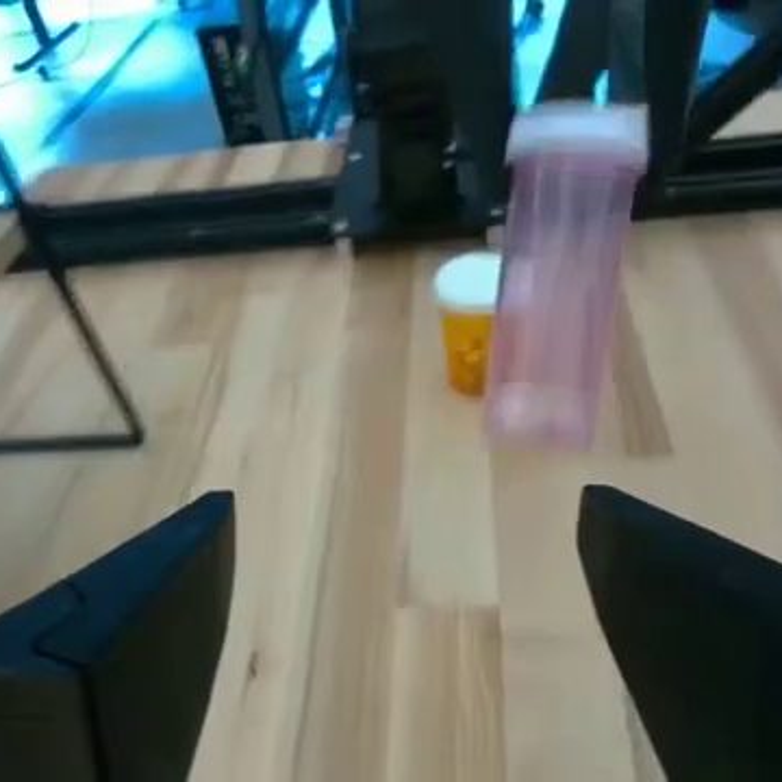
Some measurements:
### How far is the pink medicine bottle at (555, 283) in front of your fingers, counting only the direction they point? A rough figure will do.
Approximately 4 centimetres.

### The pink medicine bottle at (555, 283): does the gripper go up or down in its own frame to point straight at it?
It's up.

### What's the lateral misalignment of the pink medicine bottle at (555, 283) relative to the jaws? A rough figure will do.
It comes to 3 centimetres right.

